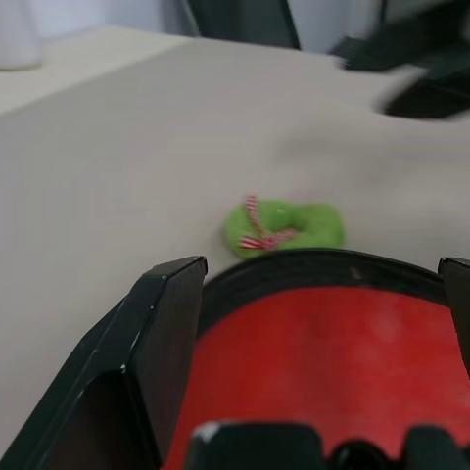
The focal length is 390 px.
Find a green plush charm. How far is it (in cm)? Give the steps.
Pixel: (265, 225)
Edges: (225, 230), (339, 216)
Size in pixels = sqrt((339 - 225)^2 + (230 - 216)^2) = 115 px
Actual size ≈ 7.2 cm
Depth = focal length * actual size / size in pixels = 390 * 7.2 / 115 = 24.4 cm
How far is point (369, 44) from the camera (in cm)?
20.5
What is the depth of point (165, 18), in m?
0.896
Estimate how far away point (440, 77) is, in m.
0.138
